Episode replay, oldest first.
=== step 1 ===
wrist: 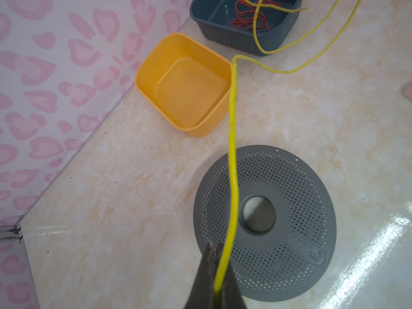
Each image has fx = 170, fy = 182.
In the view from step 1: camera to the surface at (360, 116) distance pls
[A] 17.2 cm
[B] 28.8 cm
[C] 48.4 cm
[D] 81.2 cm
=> [B]
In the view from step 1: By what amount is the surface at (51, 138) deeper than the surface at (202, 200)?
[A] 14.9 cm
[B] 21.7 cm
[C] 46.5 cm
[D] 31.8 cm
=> [B]
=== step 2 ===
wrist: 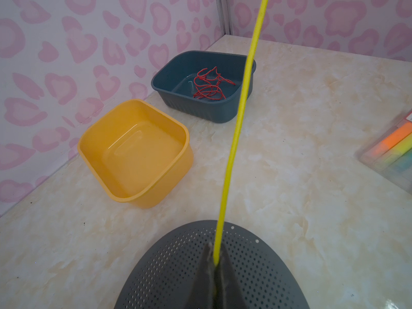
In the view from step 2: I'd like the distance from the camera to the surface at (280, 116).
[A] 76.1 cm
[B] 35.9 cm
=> [B]
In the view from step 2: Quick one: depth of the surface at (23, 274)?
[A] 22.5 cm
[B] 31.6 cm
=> [B]
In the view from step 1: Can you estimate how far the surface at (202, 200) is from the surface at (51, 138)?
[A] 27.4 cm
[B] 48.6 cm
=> [B]
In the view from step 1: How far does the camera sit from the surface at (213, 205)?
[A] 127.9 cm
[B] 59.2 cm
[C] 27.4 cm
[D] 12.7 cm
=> [C]
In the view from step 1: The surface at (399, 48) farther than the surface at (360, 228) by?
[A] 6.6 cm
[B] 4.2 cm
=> [B]
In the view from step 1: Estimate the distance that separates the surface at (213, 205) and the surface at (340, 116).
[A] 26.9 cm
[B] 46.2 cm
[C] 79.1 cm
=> [A]
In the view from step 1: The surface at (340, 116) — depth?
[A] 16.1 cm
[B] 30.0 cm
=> [B]
